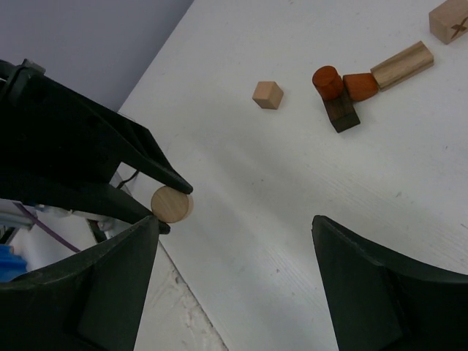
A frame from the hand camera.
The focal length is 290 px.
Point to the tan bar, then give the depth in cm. column 402, row 64, 32.0cm
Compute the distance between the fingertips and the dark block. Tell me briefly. About 23.1cm from the dark block.
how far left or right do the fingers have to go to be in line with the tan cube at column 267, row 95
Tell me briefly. It's 3.9cm right.
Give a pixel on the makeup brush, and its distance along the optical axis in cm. I can't answer that: there isn't a makeup brush in the photo.
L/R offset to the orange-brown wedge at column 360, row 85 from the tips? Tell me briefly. Roughly 14.2cm right for the orange-brown wedge at column 360, row 85.
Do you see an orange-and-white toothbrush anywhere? no
